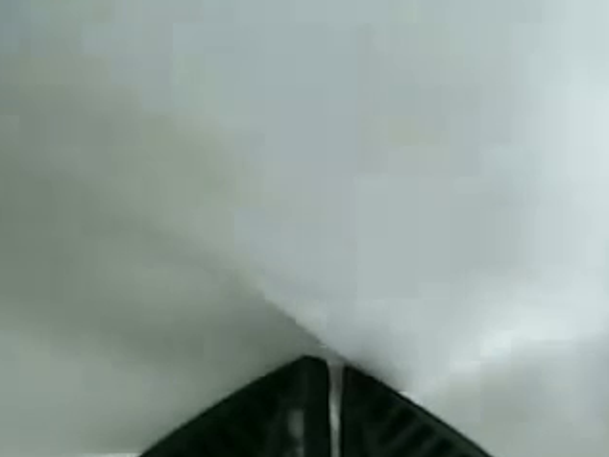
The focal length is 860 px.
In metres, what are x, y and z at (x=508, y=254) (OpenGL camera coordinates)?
(0.032, -0.004, -0.133)

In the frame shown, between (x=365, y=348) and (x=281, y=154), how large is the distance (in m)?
0.04

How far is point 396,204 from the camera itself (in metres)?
0.13

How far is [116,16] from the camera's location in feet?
0.40

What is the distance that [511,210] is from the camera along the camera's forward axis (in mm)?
130

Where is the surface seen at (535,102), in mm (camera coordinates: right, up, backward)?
(33, 18, -121)

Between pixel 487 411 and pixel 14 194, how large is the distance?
8.5 centimetres

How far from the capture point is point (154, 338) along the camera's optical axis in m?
0.15

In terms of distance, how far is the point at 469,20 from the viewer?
0.12 m

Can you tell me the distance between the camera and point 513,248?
0.13 m

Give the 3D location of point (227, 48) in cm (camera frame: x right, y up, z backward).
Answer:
(-1.0, 2.5, -12.2)

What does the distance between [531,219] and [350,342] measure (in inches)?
1.42

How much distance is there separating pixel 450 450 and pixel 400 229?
0.123 feet

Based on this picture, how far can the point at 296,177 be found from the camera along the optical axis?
0.13 metres

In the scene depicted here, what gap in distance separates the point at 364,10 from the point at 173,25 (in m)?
0.03

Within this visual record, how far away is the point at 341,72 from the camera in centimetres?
12.2

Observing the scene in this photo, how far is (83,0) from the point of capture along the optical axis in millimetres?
122

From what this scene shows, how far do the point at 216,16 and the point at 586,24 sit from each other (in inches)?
1.96
